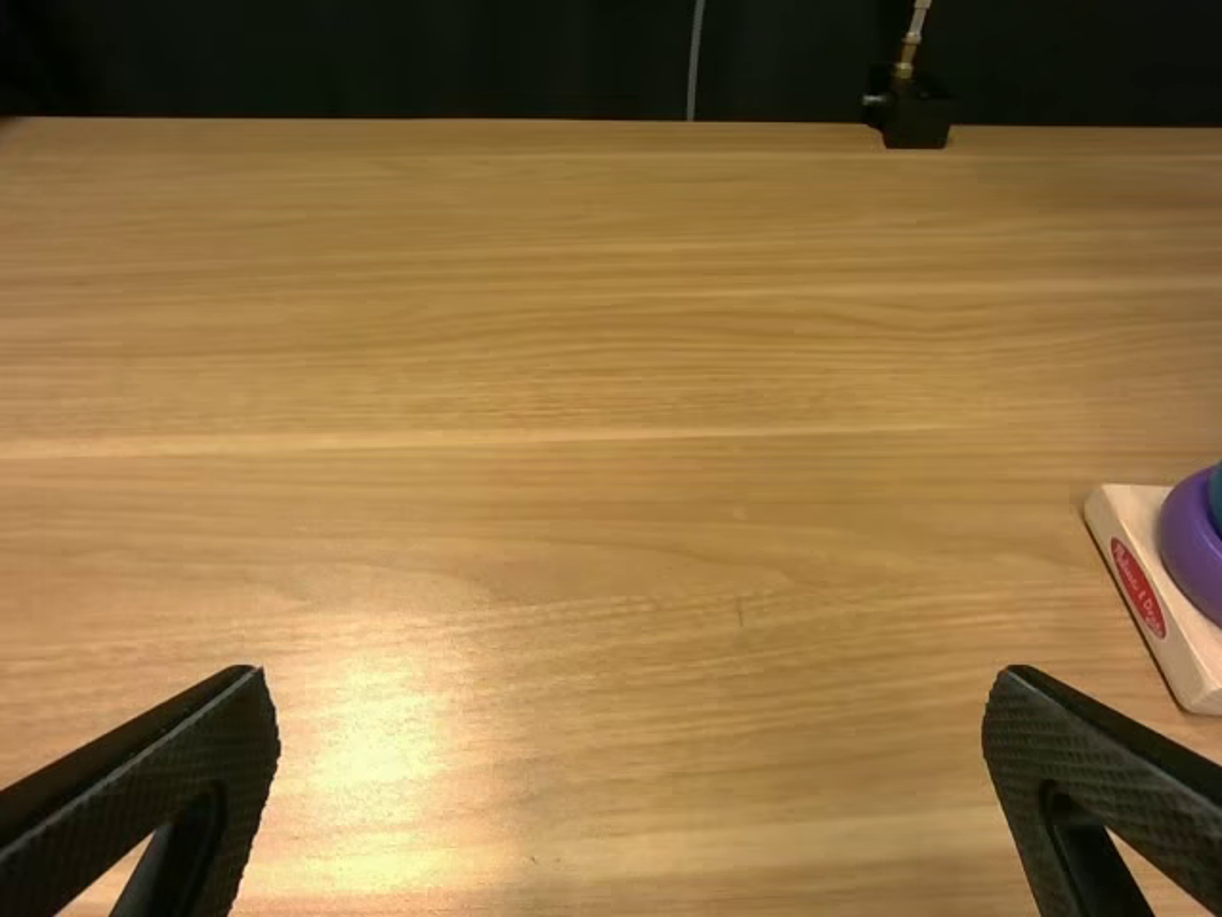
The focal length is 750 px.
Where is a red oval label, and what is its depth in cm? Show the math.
Pixel: (1131, 572)
Endpoints: (1113, 539), (1162, 636)
Apparent size = sqrt((1162 - 1113)**2 + (636 - 539)**2) = 109 px
True size ~ 3.6 cm
Distance = focal length * true size / apparent size = 750 * 3.6 / 109 = 24.8 cm
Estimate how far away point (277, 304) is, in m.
0.370
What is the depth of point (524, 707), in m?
0.221
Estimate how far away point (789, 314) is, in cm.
38.1
